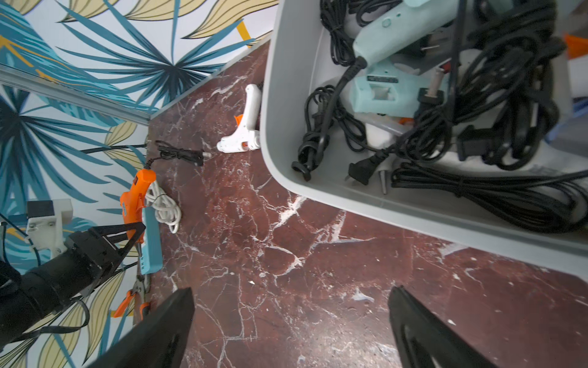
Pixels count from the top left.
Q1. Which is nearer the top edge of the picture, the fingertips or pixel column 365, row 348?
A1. The fingertips

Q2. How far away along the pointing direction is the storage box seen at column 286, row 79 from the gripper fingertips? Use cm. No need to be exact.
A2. 23

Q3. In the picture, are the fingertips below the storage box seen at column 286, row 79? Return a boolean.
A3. True

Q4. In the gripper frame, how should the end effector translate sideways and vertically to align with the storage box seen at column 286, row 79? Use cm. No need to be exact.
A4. 1 to the left, 8 up

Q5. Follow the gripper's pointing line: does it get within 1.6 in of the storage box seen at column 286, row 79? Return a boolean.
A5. False

